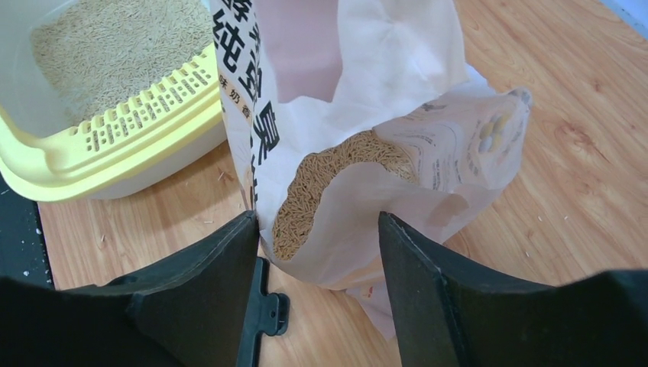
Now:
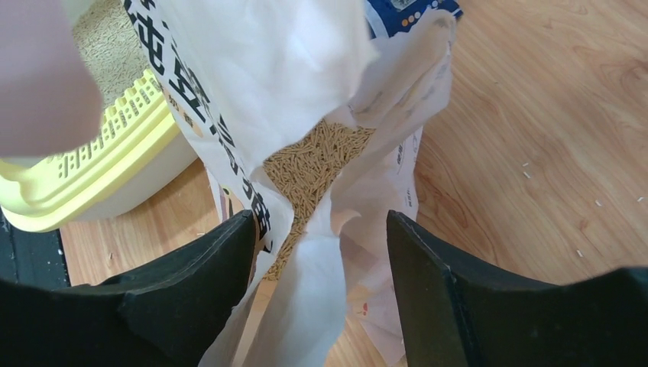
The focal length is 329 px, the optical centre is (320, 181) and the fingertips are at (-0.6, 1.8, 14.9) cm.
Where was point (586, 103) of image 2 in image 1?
[533, 145]
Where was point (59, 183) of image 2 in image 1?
[87, 156]
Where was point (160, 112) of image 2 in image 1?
[205, 102]
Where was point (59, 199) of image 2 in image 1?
[84, 171]
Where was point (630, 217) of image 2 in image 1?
[559, 230]
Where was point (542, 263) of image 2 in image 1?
[502, 260]
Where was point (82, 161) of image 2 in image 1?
[117, 138]
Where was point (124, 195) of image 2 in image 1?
[144, 176]
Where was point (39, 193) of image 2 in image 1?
[64, 162]
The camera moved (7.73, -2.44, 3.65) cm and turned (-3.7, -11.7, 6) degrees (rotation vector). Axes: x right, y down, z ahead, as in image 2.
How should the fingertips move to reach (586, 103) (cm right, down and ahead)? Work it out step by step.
In image 1: (533, 145)
Lens distortion: small
Corrected for the turn = (533, 145) rotated by (3.7, 11.7, -6) degrees = (641, 84)
Shift in x = 641 - 586 = 55 px
Pixels from centre = 641 - 320 = 321 px
Depth = (focal length * move right - pixels from centre * move ahead) / shift = (329 * 7.73 - 321 * 3.65) / 55 = (2543.17 - 1171.65) / 55 = 1371.52 / 55 = 24.9 cm
Right of the camera: about 20.4 cm
Down from the camera: about -6.0 cm
Offset = (right, down, depth) - fingertips = (20.4, -6.0, 24.9) - (-0.6, 1.8, 14.9) = (21.0, -7.8, 10.0) cm
Between the fingers? no
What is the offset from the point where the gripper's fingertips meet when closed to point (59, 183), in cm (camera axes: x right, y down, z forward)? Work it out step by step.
In image 1: (87, 156)
Lens distortion: small
Corrected for the turn = (87, 156) rotated by (3.7, 11.7, -6) degrees = (173, 157)
Shift in x = 173 - 59 = 114 px
Pixels from centre = 173 - 320 = -147 px
Depth = (focal length * move right - pixels from centre * move ahead) / shift = (329 * 7.73 - (-147) * 3.65) / 114 = (2543.17 - (-536.55)) / 114 = 3079.72 / 114 = 27.0 cm
Right of the camera: about -21.8 cm
Down from the camera: about 0.2 cm
Offset = (right, down, depth) - fingertips = (-21.8, 0.2, 27.0) - (-0.6, 1.8, 14.9) = (-21.2, -1.6, 12.1) cm
Between the fingers? no
